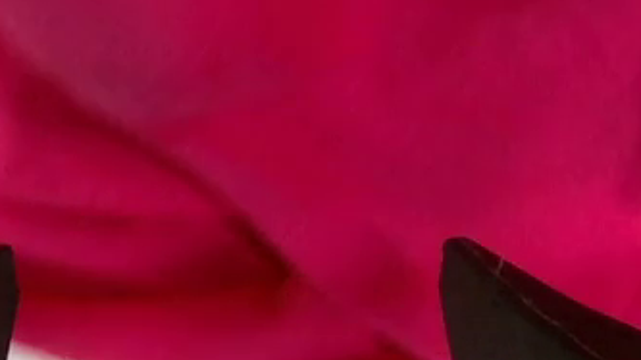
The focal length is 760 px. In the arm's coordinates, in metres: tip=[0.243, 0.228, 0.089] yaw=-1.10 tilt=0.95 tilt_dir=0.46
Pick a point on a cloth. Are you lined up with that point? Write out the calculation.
Cloth: pixel (616, 95)
Going straight down, the gripper lands at: (232, 248)
Error right in the picture ≈ 0.083 m
Error up in the picture ≈ 0.033 m
Picture right, in the arm's axes = (cos(yaw), sin(yaw)) = (cos(-1.10), sin(-1.10)) = (0.454, -0.891)
Picture up, in the arm's axes = (-sin(yaw), cos(yaw)) = (0.891, 0.454)
Move = error right × picture right + error up × picture up = 0.083 × (0.454, -0.891) + 0.033 × (0.891, 0.454) = (0.067, -0.059) m
New position = tip + move = (0.243, 0.228) + (0.067, -0.059) = (0.310, 0.169) m
Length of the move = √(0.067² + (-0.059)²) = 0.089 m
Lined up (within 0.02 m)? 0.089 ≥ 0.02, so no
